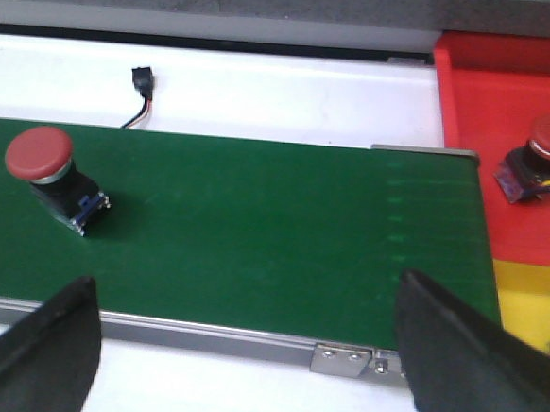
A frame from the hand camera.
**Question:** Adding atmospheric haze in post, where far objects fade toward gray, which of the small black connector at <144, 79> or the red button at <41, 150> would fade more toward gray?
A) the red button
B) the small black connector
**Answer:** B)

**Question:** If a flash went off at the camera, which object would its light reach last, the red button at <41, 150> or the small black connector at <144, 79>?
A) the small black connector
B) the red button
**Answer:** A)

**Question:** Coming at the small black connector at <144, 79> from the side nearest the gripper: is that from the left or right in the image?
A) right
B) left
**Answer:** A)

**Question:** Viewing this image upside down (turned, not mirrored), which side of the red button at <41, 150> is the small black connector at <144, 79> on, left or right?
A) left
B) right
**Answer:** A)

